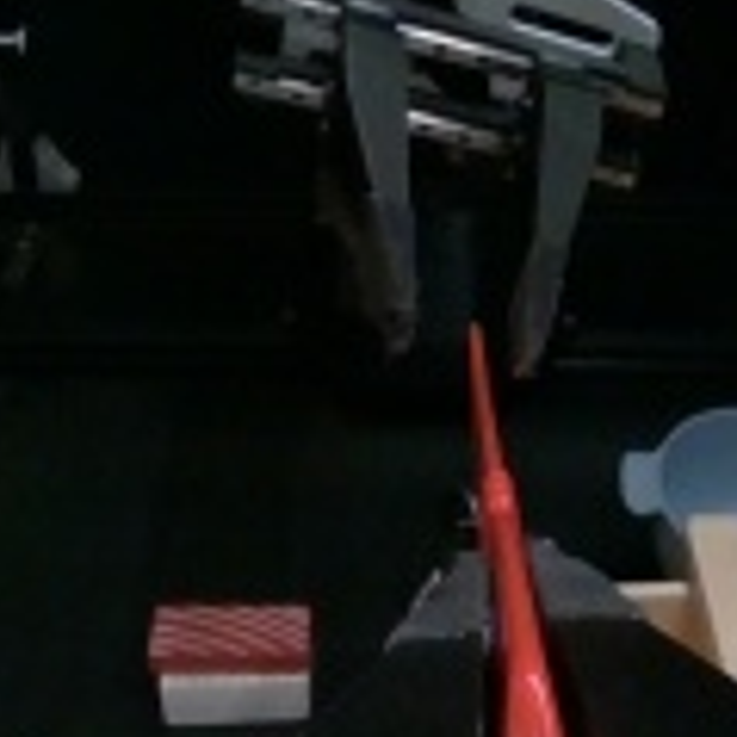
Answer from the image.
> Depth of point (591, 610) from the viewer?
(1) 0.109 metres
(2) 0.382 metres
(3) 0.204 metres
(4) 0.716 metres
1
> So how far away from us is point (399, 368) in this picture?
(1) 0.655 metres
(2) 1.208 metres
1
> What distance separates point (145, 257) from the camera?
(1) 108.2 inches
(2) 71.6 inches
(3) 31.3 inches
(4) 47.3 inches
3
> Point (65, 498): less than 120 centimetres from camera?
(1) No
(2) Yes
2
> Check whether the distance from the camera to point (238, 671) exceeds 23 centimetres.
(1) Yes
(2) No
1
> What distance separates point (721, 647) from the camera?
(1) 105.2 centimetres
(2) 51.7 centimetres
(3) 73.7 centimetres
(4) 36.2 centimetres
4
